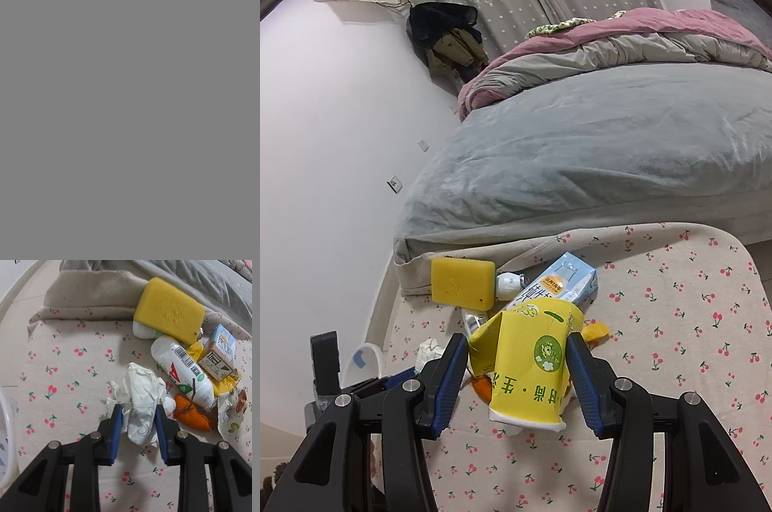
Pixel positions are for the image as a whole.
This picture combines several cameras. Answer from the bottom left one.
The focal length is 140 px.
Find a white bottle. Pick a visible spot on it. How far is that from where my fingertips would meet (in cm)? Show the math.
Where the fingertips would meet: at (138, 410), depth: about 13.1 cm
White bottle: at (183, 372), depth: about 16.2 cm
Forward = object depth - fingertip depth = 16.2 - 13.1 = 3.1 cm
Right of the fingertips: about 5.4 cm
Down from the fingertips: about -3.7 cm
Distance = sqrt(forward^2 + right^2 + down^2) = sqrt(3.1^2 + 5.4^2 + (-3.7)^2) = 7.2 cm
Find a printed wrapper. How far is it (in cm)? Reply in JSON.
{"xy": [231, 415], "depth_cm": 16.9}
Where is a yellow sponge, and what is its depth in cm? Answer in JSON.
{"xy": [169, 309], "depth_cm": 15.0}
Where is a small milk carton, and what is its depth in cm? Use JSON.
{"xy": [219, 354], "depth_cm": 16.7}
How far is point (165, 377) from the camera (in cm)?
18.9
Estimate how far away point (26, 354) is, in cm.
14.8
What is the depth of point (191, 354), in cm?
20.3
